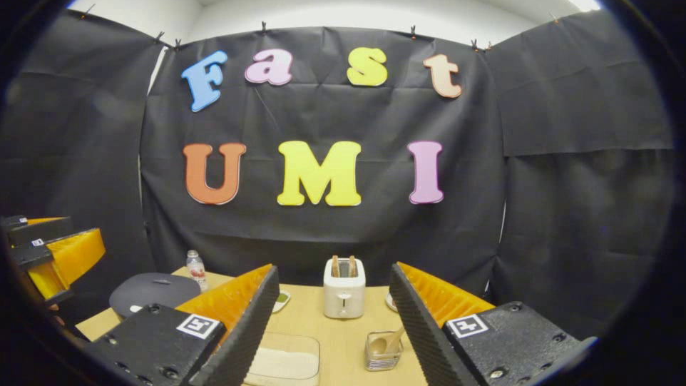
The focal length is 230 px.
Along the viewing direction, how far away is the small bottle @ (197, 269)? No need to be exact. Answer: 65 cm
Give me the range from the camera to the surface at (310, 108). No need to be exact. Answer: 98 cm
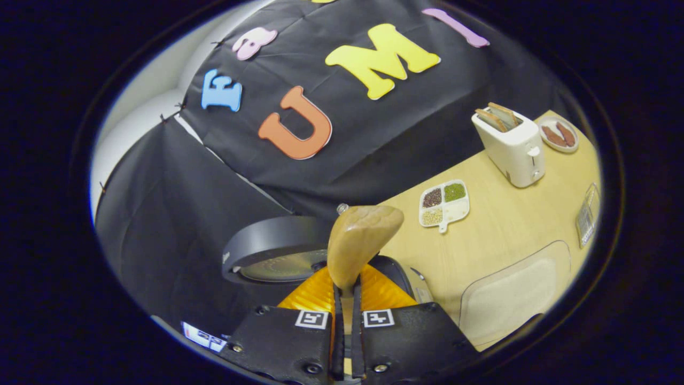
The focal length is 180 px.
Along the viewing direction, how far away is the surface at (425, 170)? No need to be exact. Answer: 66 cm
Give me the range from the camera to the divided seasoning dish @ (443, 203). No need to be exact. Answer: 46 cm
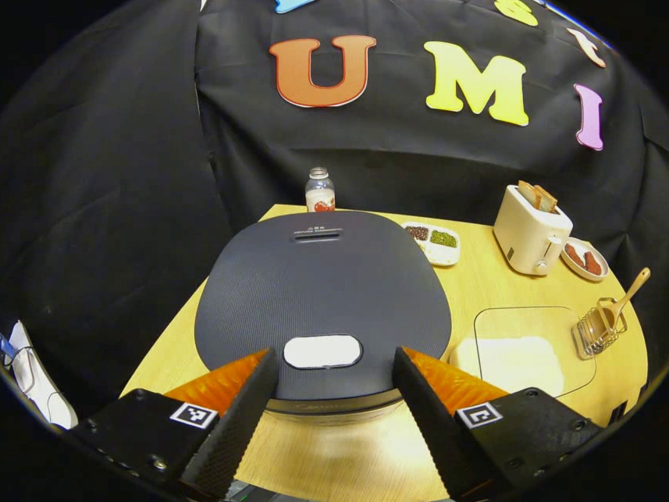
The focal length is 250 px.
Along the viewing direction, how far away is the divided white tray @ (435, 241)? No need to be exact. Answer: 55 cm
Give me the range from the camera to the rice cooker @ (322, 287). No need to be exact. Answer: 20 cm
